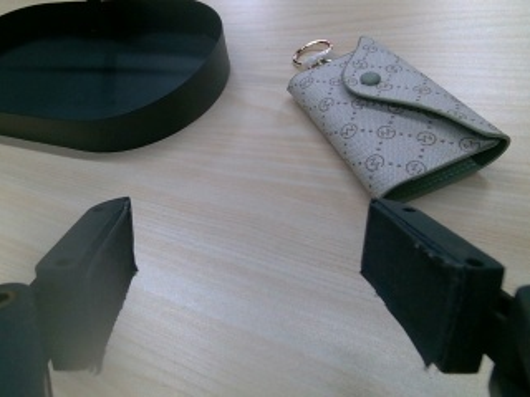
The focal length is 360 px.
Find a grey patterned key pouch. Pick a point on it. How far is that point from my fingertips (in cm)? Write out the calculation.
Where the fingertips would meet: at (244, 219), depth: about 11.2 cm
Grey patterned key pouch: at (413, 141), depth: about 17.2 cm
Ahead = object depth - fingertip depth = 17.2 - 11.2 = 6.0 cm
Right of the fingertips: about 8.6 cm
Down from the fingertips: about -3.4 cm
Distance = sqrt(ahead^2 + right^2 + down^2) = sqrt(6.0^2 + 8.6^2 + (-3.4)^2) = 11.0 cm
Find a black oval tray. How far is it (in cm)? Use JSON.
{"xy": [88, 76], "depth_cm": 31.4}
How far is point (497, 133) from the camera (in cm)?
15.9
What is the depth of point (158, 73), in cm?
29.1
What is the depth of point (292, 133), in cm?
22.1
